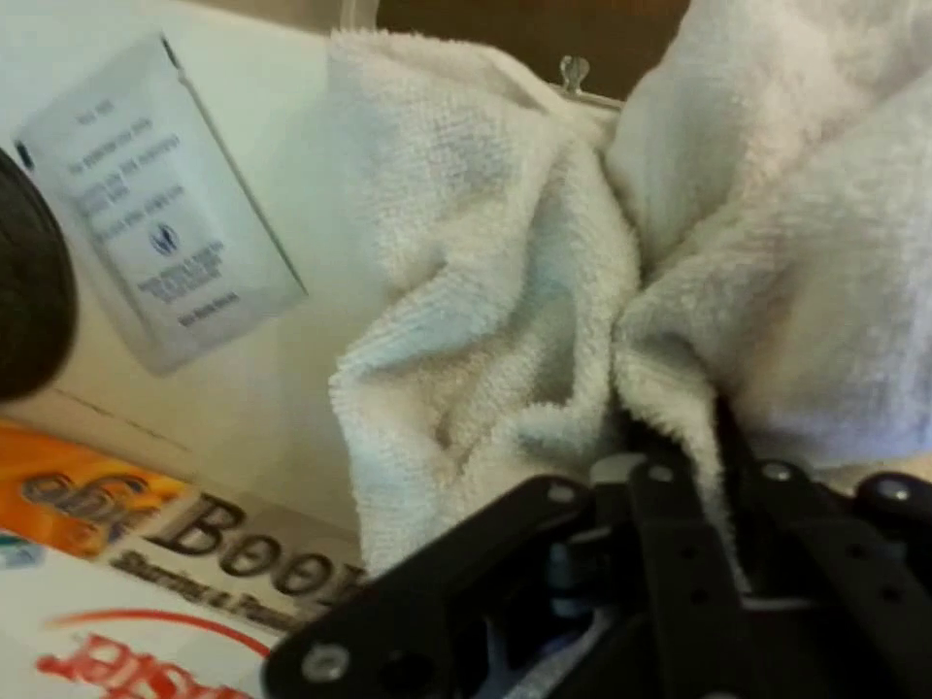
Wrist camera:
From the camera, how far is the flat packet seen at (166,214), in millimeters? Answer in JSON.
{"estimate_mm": 204}
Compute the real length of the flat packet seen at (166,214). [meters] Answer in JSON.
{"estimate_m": 0.080}
